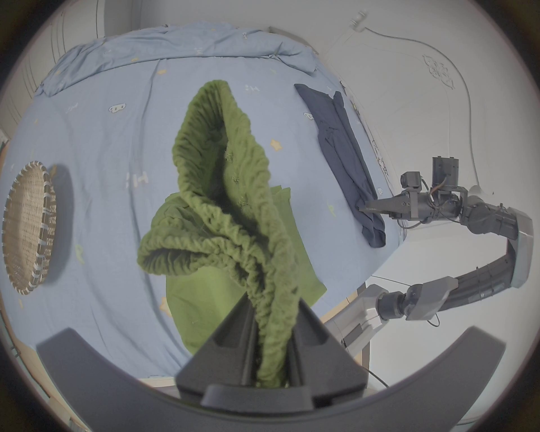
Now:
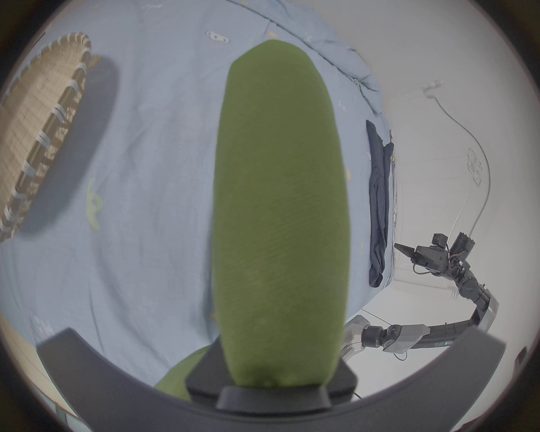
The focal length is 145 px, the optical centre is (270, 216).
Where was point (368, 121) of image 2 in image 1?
[297, 85]
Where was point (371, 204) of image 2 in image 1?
[329, 161]
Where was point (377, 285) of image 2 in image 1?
[383, 244]
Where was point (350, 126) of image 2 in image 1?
[267, 100]
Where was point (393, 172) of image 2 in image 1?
[360, 120]
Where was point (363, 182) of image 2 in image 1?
[306, 143]
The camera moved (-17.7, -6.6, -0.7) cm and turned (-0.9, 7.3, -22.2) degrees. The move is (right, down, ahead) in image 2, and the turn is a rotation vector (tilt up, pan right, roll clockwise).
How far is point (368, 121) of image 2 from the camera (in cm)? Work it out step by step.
Same point in image 1: (297, 85)
Lens distortion: too large to triangulate
Depth: about 48.1 cm
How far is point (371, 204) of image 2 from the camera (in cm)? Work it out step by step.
Same point in image 1: (329, 161)
Lens distortion: too large to triangulate
Depth: about 46.5 cm
